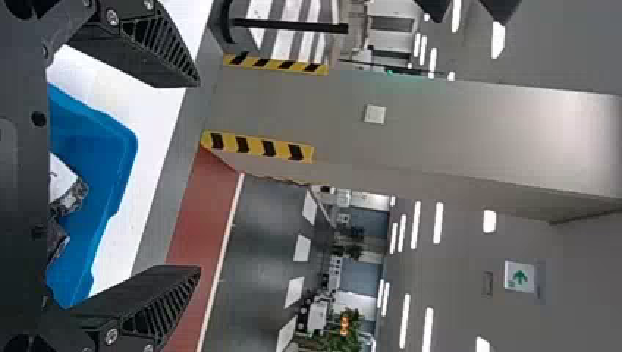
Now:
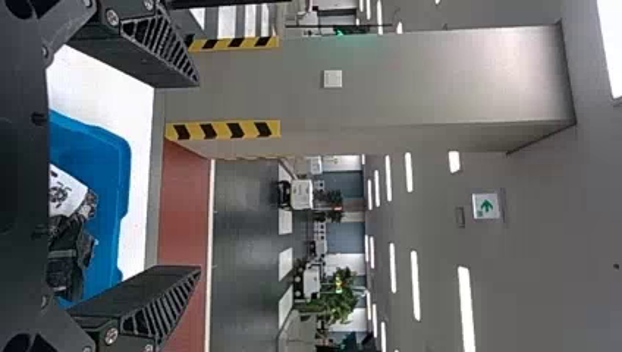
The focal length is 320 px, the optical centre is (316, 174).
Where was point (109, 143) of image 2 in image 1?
[115, 132]
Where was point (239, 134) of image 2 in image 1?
[271, 153]
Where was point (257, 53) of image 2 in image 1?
[304, 77]
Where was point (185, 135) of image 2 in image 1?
[219, 145]
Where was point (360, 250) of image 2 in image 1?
[373, 293]
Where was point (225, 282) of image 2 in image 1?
[228, 299]
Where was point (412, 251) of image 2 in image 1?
[429, 308]
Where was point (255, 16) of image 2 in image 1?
[311, 45]
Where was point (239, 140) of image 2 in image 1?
[271, 159]
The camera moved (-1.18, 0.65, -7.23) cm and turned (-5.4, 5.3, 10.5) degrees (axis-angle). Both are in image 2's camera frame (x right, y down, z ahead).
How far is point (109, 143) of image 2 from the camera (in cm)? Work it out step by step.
Same point in image 1: (115, 132)
Lens distortion: small
Corrected for the turn = (115, 132) rotated by (5.4, -5.3, -10.5) degrees = (61, 141)
Parallax in x = 61 - 109 = -48 px
Pixels from centre = 61 - 316 = -255 px
Depth = (focal length * move right - pixels from centre * move ahead) / parallax = (320 * (-1.18) - (-255) * (-7.23)) / (-48) = (-377.6 - 1843.65) / (-48) = -2221.25 / (-48) = 46.3 cm
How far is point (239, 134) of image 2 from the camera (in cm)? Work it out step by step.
Same point in image 1: (271, 153)
Lens distortion: small
Corrected for the turn = (271, 153) rotated by (5.4, -5.3, -10.5) degrees = (234, 134)
Parallax in x = 234 - 239 = -5 px, too small to triangulate
Estimated depth ≈ 216.9 cm
